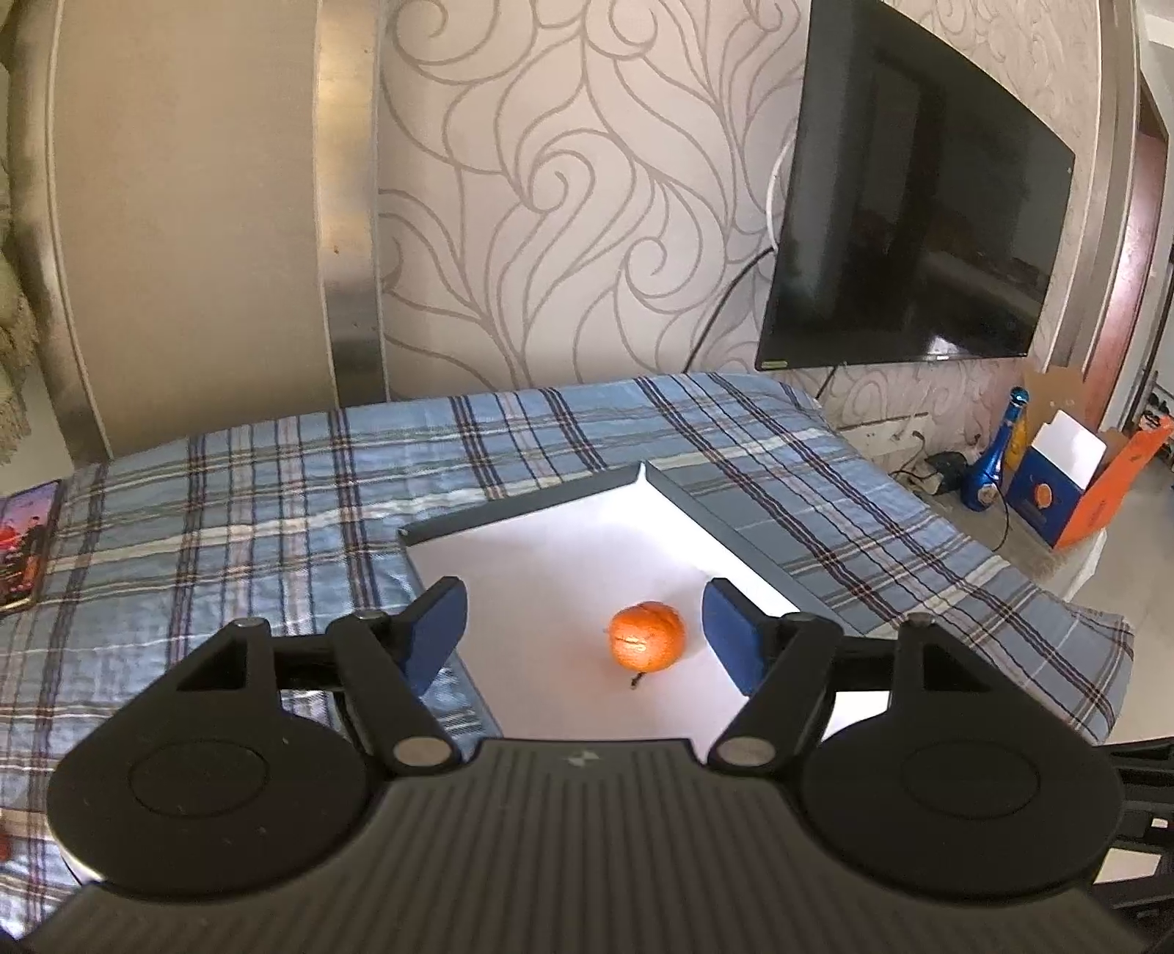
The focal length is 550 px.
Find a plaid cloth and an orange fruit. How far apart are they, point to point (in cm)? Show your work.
Plaid cloth: at (275, 521), depth: about 34.5 cm
Orange fruit: at (646, 634), depth: about 25.5 cm
Difference across the image: about 25.3 cm
Depth difference = 34.5 - 25.5 = 9.0 cm
Distance = sqrt(difference across the image^2 + depth difference^2) = sqrt(25.3^2 + 9.0^2) = 26.9 cm
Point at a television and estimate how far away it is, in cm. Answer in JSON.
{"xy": [927, 194], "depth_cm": 62.8}
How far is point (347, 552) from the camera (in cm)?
33.0
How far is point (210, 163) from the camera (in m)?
0.350
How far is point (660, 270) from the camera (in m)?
0.646
